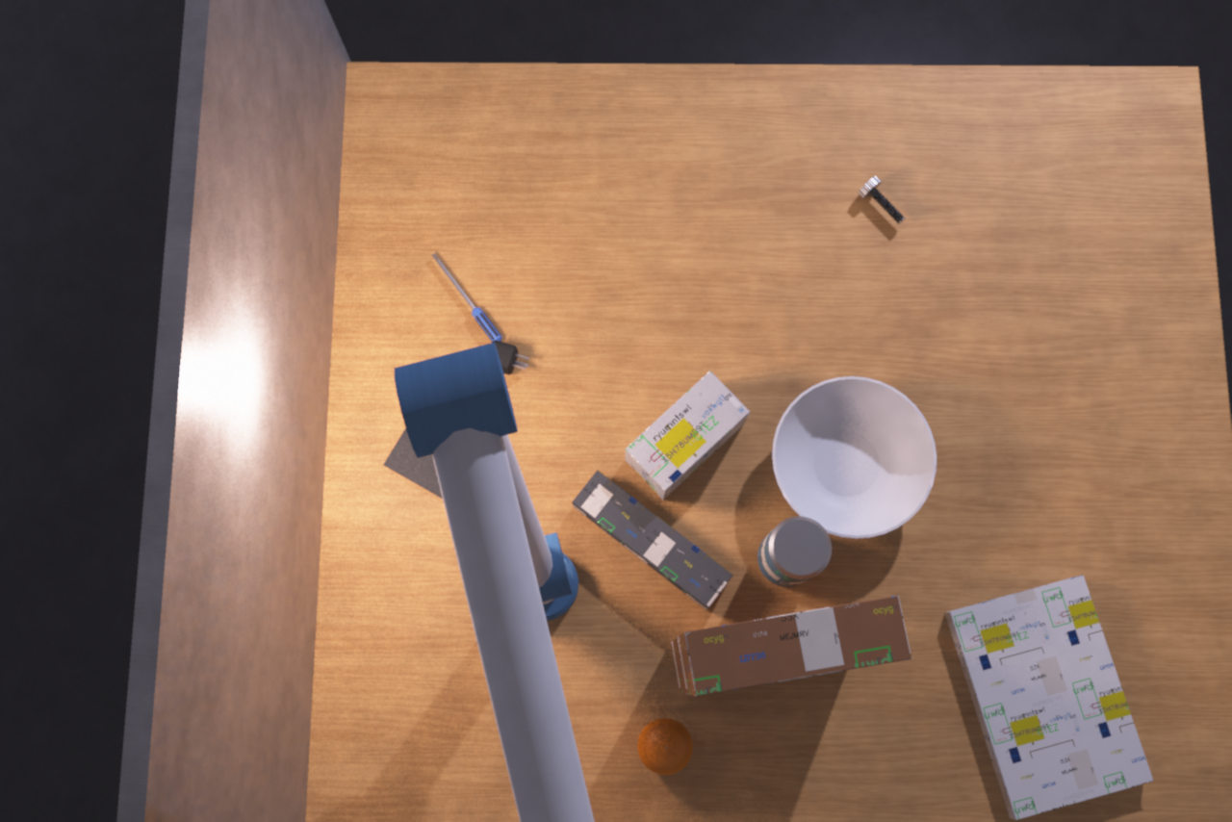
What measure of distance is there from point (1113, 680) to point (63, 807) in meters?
1.81

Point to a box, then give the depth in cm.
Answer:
[686,435], 141.2 cm

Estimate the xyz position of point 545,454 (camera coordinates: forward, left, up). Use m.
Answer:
(1.482, 0.082, -0.051)

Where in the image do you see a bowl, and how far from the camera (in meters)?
[854,456], 1.476 meters

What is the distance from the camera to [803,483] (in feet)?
4.80

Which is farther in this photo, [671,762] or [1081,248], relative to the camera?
[1081,248]

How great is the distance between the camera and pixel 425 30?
8.484 ft

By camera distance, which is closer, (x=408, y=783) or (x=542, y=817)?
(x=542, y=817)

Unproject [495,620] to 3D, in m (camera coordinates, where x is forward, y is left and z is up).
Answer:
(0.839, 0.079, -0.137)

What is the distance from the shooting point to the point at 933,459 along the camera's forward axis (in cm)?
142.5

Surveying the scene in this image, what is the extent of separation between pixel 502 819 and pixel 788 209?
778mm

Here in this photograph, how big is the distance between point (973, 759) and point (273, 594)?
773 millimetres

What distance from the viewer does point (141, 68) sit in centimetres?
257.1

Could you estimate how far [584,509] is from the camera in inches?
56.18

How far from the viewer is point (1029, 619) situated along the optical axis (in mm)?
1421

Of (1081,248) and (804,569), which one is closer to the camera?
(804,569)

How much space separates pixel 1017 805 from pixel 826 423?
0.46m

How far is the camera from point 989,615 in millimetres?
1422

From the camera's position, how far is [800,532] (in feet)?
4.40
